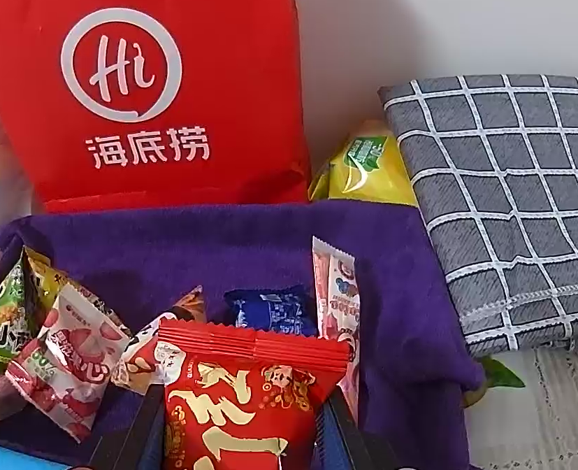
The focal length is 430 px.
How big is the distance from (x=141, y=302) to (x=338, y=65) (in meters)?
0.253

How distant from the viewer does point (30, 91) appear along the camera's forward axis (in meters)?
0.253

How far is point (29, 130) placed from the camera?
0.909ft

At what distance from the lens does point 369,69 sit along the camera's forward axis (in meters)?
0.354

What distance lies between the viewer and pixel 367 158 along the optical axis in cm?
32.8

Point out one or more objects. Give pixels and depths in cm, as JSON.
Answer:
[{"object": "purple cloth", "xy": [167, 259], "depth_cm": 32.0}, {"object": "red snack packet", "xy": [244, 420], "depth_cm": 9.4}]

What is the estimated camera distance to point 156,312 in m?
0.285

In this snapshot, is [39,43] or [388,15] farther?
[388,15]

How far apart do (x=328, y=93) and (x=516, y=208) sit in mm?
186

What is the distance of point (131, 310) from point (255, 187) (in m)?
0.126

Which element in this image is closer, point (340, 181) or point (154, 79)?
point (154, 79)

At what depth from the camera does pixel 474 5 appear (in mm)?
309

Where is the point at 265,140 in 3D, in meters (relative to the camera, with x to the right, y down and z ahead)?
(-0.015, -0.064, 0.287)

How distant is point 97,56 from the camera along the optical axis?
240mm

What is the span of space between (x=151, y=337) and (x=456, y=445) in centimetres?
16.1

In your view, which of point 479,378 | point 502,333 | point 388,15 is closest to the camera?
point 479,378

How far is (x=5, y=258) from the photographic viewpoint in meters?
0.297

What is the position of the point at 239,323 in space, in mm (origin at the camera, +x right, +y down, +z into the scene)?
(-27, 49, 235)
